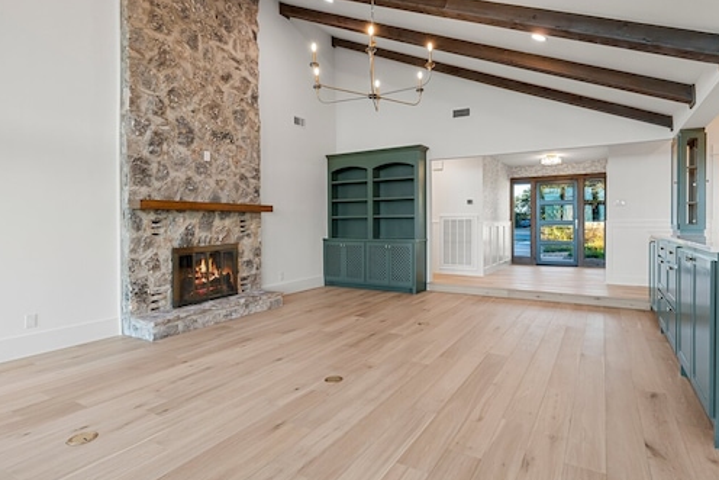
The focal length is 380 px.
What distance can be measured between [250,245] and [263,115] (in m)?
2.00

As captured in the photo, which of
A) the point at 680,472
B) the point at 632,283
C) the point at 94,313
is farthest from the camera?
the point at 632,283

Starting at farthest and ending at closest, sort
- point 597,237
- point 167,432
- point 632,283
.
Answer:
1. point 597,237
2. point 632,283
3. point 167,432

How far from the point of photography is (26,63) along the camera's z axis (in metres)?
3.53

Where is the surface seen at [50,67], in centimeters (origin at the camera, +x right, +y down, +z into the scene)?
(-283, -160, 368)

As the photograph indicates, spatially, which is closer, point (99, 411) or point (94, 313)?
point (99, 411)

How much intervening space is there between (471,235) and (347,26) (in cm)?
441

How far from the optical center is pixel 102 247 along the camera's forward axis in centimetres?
415

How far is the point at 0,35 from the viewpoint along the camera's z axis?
3.38 meters

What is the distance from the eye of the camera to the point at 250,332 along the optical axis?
166 inches

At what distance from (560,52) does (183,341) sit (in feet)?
16.1

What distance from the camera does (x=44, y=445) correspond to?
224 centimetres

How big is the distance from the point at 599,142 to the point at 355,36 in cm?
426

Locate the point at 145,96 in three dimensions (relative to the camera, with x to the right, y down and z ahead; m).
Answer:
(-2.30, -1.58, 4.27)

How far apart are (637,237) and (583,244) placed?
2999 millimetres

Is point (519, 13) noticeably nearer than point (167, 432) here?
No

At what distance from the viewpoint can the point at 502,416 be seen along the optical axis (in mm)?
2325

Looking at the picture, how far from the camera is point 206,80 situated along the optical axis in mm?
4907

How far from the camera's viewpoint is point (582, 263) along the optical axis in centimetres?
873

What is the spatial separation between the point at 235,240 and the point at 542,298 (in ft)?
14.7

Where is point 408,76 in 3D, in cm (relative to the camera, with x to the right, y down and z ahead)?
(87, -286, 645)

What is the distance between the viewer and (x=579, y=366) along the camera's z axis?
10.1ft

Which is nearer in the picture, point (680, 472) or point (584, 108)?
point (680, 472)
